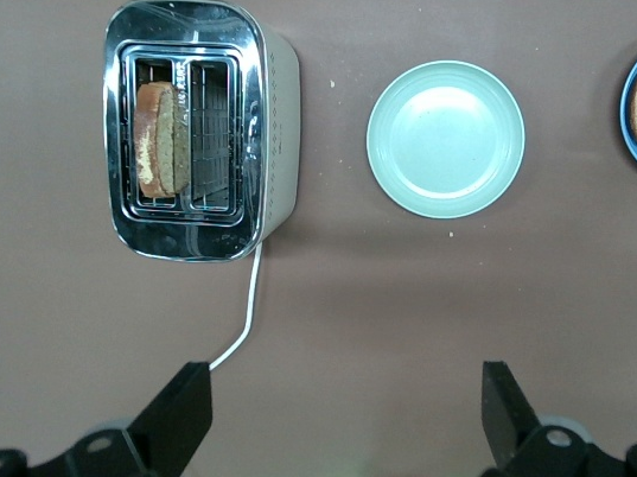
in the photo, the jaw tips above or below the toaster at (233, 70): below
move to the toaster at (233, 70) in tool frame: left by 12.2 cm, up by 15.5 cm, forward by 26.8 cm
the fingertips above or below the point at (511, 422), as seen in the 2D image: above
